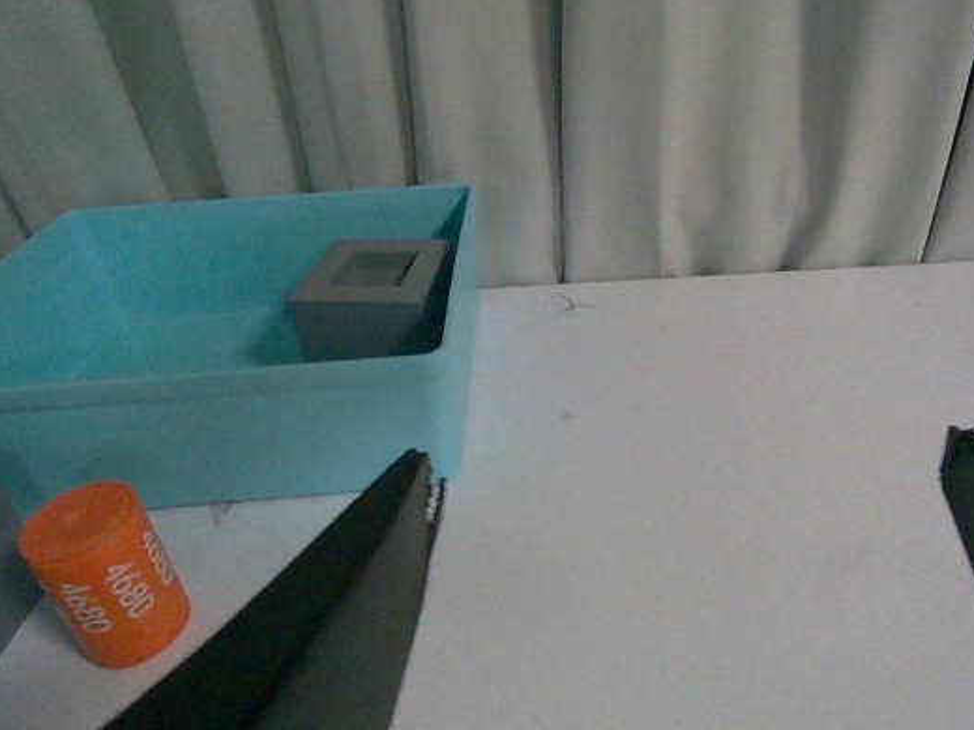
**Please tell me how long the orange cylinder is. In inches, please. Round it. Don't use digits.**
four inches

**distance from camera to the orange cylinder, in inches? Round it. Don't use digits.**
thirteen inches

